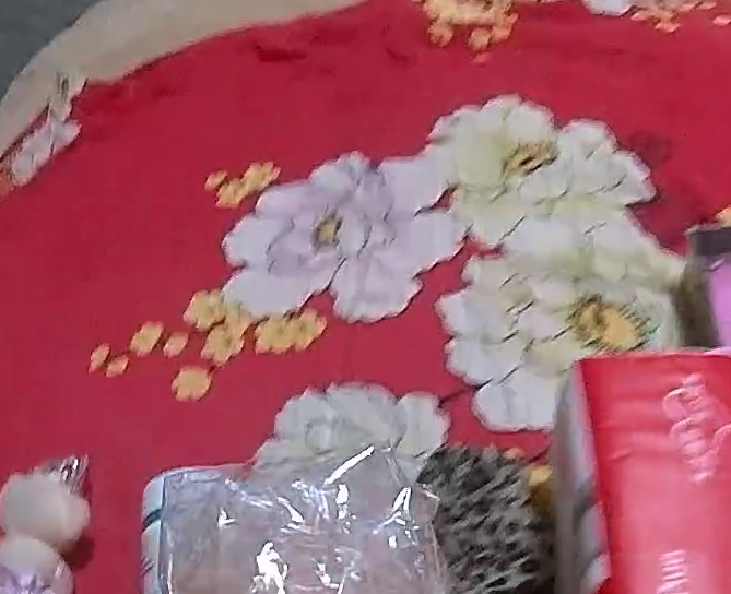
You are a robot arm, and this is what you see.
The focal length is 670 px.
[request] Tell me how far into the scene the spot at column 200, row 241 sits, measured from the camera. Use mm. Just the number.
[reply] 467
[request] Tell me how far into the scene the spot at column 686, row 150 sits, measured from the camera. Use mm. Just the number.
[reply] 430
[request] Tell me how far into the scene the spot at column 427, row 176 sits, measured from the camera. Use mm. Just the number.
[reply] 457
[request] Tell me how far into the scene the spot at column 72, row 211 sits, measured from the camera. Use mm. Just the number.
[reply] 548
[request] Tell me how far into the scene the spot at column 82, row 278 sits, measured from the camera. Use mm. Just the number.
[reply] 471
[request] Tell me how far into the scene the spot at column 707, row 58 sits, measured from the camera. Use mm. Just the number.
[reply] 506
